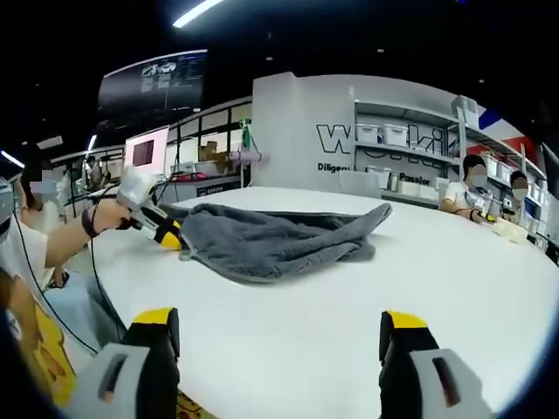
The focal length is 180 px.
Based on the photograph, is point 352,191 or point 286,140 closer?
point 352,191

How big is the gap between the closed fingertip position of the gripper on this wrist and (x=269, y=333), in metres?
0.080

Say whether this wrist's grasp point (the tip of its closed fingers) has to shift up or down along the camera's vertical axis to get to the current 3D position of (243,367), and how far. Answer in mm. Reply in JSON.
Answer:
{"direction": "down", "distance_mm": 75}

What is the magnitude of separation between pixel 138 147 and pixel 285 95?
2619mm

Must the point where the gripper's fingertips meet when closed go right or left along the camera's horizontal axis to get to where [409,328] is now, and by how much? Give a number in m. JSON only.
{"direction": "right", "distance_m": 0.056}

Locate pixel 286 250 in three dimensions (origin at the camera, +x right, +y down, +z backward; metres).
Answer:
(0.009, 0.040, -0.289)

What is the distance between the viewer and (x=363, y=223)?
368 millimetres

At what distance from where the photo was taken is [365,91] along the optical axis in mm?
2037

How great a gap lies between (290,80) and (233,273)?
3198 millimetres

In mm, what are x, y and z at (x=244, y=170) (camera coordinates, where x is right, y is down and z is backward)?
(-582, -873, -2802)

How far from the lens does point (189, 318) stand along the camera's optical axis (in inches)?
7.15

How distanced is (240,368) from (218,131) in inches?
180.64

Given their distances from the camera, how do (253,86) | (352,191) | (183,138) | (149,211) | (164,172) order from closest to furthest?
(149,211), (164,172), (352,191), (253,86), (183,138)

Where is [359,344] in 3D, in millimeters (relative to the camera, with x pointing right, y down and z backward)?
(83, 125, -151)

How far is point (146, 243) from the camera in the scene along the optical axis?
1.207 feet

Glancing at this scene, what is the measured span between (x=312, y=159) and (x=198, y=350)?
9.474 feet

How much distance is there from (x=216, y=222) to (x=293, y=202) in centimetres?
50.5

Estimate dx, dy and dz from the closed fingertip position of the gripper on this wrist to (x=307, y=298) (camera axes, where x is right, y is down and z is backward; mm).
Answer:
(24, 42, -101)

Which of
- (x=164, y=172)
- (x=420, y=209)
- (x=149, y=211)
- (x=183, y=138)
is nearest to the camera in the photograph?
(x=149, y=211)

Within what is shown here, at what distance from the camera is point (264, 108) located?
264.1 cm

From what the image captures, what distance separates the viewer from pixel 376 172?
6.581ft

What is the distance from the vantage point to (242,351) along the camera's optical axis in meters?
0.148

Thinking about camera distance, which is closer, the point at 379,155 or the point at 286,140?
the point at 379,155

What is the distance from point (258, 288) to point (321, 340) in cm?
12.0

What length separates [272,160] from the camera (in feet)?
9.508

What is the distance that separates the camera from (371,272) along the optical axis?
0.282 metres

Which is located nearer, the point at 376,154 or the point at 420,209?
the point at 420,209
